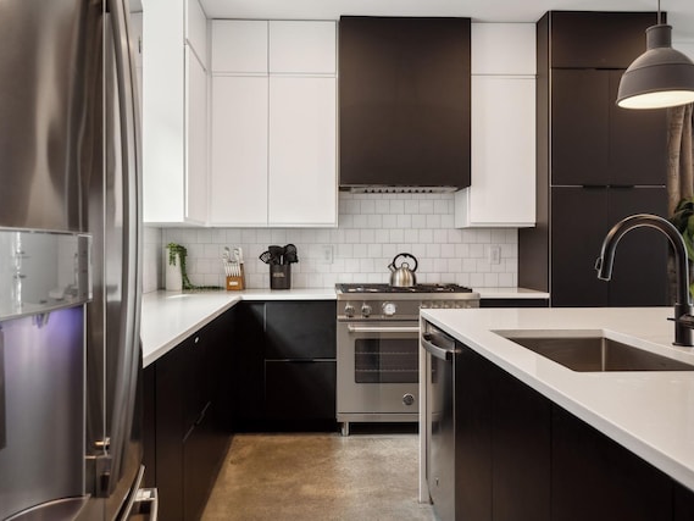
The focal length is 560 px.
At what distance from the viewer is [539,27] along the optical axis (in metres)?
3.60

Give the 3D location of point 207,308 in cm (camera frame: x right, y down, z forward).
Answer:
(-66, 23, 265)

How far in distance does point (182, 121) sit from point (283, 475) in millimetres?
1974

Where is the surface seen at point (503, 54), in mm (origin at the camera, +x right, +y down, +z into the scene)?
(1026, -1355, 3658)

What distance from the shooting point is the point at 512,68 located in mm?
3656

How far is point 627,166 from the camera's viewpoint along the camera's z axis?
137 inches

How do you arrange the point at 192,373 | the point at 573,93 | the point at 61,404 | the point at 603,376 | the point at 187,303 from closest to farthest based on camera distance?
1. the point at 61,404
2. the point at 603,376
3. the point at 192,373
4. the point at 187,303
5. the point at 573,93

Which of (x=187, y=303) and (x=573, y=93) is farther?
(x=573, y=93)

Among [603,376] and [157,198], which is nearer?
[603,376]

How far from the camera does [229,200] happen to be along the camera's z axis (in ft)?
11.8

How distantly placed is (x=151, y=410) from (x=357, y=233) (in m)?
2.62

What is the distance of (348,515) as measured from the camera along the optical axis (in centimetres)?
238

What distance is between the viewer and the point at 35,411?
26.5 inches

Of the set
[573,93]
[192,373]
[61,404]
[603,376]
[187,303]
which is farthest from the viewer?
[573,93]

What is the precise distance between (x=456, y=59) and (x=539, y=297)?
1.61 meters

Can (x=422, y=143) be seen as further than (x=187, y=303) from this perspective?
Yes

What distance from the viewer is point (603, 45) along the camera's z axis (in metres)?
3.48

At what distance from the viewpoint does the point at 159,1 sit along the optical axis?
304 cm

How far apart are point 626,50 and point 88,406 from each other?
12.3 feet

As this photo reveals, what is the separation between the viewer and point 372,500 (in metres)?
2.52

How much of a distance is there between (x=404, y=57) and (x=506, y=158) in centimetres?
93

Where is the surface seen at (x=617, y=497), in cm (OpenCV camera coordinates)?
(40, 35, 82)

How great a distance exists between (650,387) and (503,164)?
9.37ft
